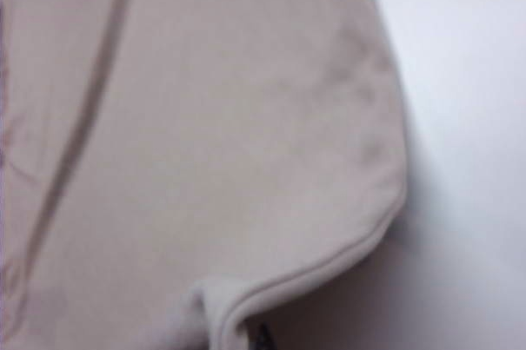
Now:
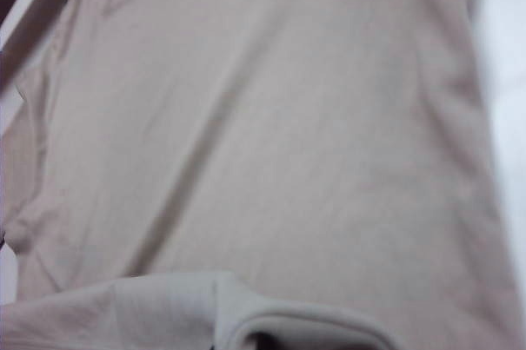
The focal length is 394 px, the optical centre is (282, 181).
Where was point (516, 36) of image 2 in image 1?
out of view
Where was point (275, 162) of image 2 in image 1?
out of view
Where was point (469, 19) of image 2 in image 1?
out of view
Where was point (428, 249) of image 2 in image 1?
out of view
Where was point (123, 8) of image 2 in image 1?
out of view
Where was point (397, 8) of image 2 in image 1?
out of view
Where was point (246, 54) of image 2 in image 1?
out of view
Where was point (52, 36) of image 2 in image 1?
out of view
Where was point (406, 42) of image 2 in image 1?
out of view
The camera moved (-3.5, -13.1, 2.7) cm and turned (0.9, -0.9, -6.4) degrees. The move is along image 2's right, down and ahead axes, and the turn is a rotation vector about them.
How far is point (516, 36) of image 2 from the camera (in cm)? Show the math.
In image 1: out of view, so can't triangulate
Depth by eye: about 15.3 cm
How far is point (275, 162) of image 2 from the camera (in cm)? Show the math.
In image 1: out of view, so can't triangulate
Depth by eye: about 22.9 cm
